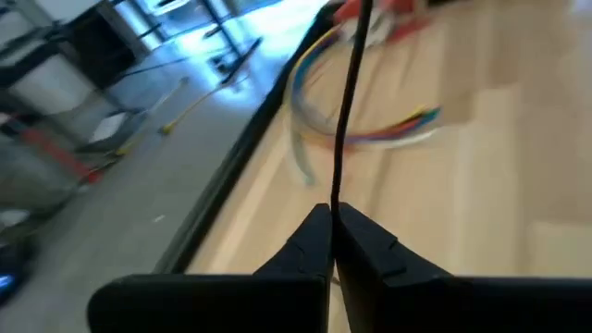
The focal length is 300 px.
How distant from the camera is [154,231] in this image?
5.871 feet

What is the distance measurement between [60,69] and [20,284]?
2151 mm

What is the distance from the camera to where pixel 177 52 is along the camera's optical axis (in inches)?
153.34

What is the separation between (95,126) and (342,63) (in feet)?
11.22

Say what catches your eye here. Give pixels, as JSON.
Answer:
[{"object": "thin dark cord", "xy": [347, 111]}]

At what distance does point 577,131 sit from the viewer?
0.26 m

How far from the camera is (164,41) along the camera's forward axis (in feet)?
13.64

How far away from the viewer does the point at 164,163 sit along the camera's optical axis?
7.521ft

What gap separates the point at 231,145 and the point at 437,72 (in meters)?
1.80

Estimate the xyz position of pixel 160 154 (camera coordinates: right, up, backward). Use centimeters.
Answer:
(-112.5, 12.5, -242.7)

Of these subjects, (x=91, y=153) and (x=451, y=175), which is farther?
(x=91, y=153)

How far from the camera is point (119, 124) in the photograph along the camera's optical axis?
2838 mm

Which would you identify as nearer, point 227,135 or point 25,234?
point 227,135

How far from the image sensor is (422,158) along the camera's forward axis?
0.30 metres

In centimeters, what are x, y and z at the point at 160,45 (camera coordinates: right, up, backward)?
(-197.4, 176.5, -424.2)

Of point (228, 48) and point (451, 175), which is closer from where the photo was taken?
point (451, 175)

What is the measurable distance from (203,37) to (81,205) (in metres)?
2.42

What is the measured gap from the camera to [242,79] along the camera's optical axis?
272.9 cm
